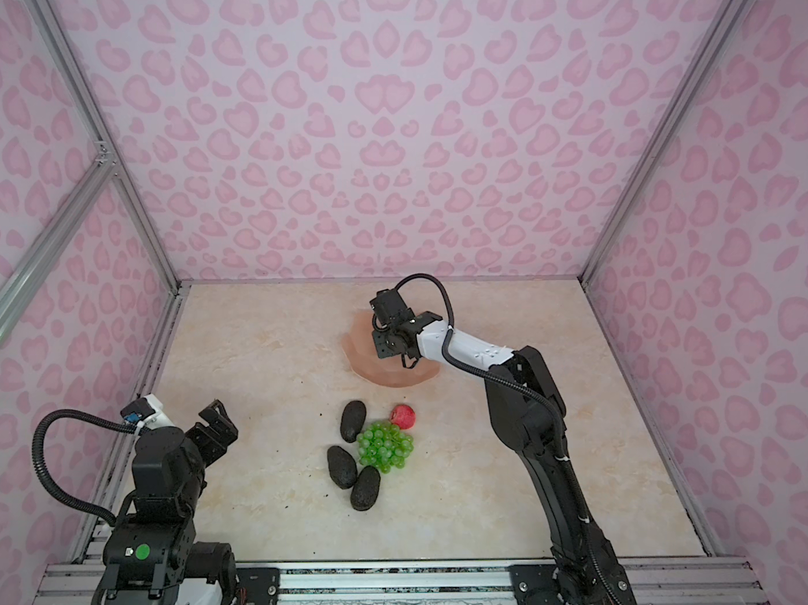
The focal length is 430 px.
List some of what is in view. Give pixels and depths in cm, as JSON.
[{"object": "green fake grape bunch", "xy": [382, 445], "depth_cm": 86.0}]
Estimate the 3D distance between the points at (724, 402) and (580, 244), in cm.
51.8
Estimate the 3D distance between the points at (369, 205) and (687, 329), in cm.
75.5
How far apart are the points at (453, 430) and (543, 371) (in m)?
0.36
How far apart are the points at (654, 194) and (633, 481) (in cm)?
64.0
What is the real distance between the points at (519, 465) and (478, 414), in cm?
30.9
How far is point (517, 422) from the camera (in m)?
0.60
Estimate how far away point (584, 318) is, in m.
1.15
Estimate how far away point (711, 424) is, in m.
0.85
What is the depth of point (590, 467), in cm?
88.7
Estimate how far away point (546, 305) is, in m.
1.18
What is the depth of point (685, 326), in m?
0.92
